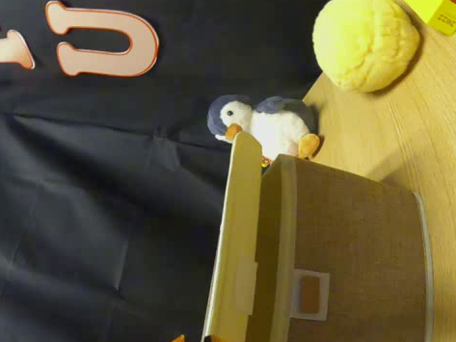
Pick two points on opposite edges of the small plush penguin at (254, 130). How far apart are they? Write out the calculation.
Physical size ≈ 19.3 cm
Edges: (209, 129), (314, 132)
Size in the image = √((314 - 209)² + (132 - 129)²) = 105 px
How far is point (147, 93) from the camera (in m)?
0.909
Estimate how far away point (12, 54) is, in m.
0.766
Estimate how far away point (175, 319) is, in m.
0.840
